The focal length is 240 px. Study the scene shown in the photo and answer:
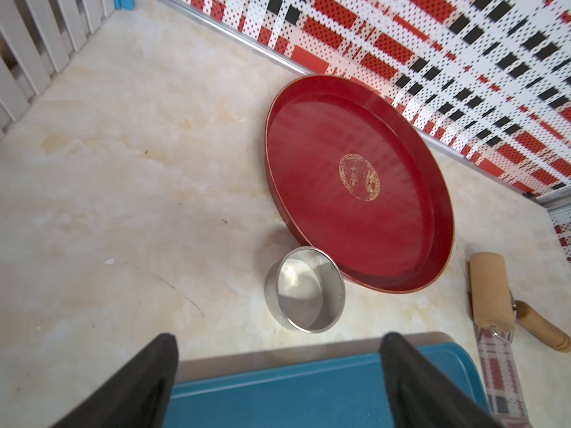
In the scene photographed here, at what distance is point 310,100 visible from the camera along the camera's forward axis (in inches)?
14.02

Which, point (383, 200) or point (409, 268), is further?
point (383, 200)

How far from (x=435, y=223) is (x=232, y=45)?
0.390 m

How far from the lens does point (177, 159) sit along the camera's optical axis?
0.241 m

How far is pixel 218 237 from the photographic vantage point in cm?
23.1

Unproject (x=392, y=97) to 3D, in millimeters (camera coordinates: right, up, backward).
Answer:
(206, 212, -473)

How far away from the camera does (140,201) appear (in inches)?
8.36

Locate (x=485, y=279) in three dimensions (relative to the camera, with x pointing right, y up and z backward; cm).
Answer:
(27.9, -8.5, -34.7)

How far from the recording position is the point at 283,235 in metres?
0.262

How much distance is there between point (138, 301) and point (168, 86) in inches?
8.62

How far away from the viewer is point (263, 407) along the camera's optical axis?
0.194 m

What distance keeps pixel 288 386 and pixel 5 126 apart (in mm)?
308

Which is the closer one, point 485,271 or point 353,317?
point 353,317

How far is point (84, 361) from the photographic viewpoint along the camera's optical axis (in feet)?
0.525

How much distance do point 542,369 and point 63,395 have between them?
0.571 m

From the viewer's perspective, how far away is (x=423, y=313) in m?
0.308

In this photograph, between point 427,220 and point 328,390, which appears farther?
point 427,220

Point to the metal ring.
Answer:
[303, 289]
